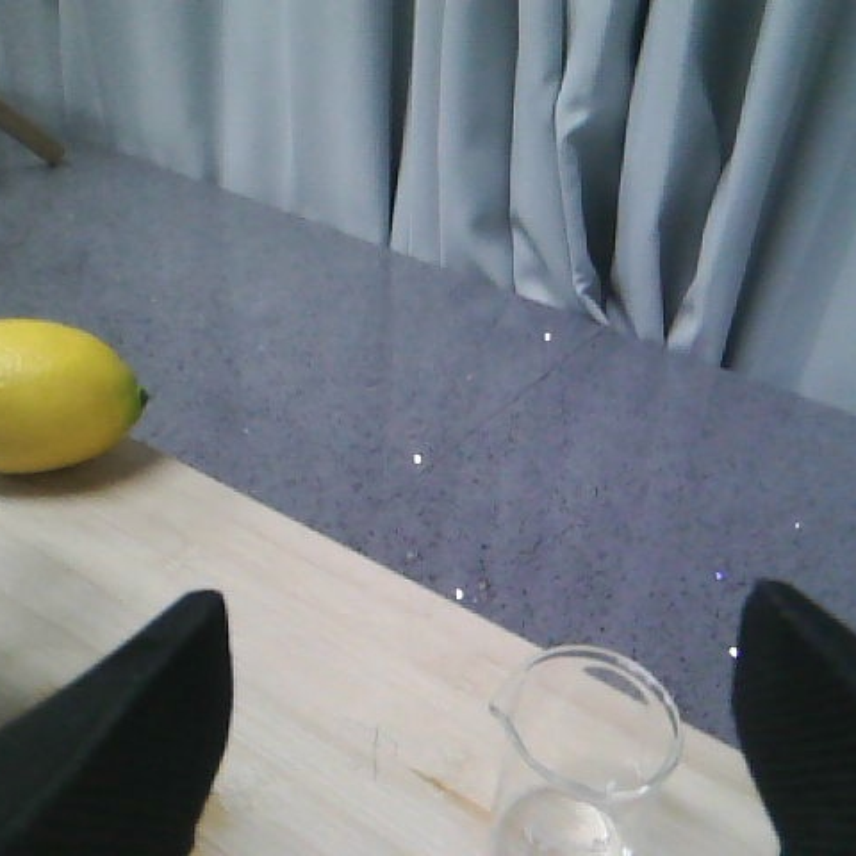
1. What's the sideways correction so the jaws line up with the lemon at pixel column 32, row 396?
18.4 cm to the left, approximately.
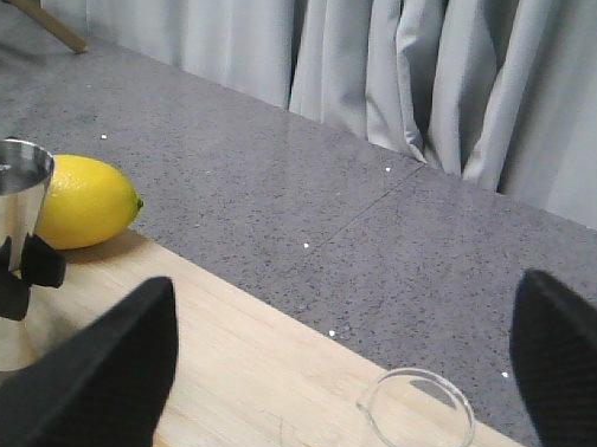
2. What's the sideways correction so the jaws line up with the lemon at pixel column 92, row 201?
16.9 cm to the left, approximately.
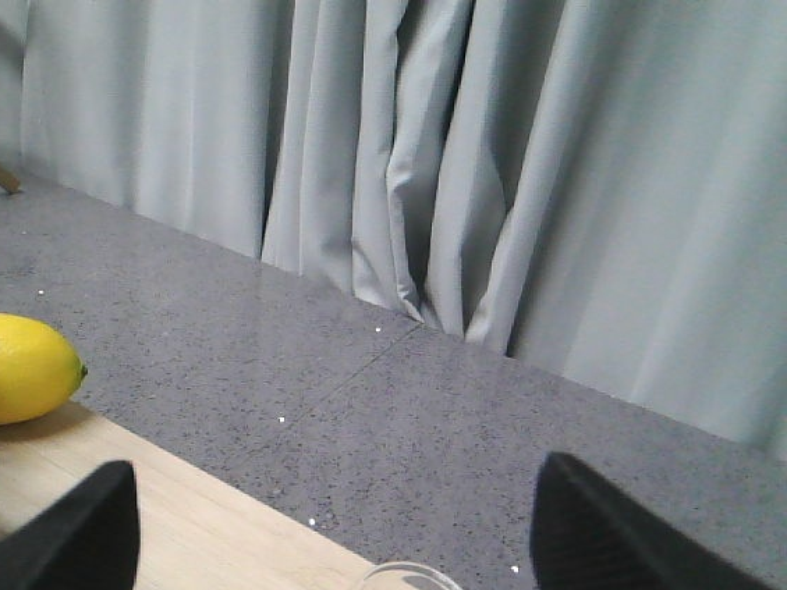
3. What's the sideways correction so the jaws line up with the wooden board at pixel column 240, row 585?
4.9 cm to the left, approximately.
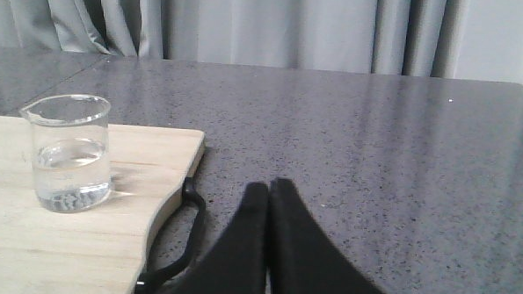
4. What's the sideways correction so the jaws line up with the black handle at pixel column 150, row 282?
6.3 cm to the left, approximately.
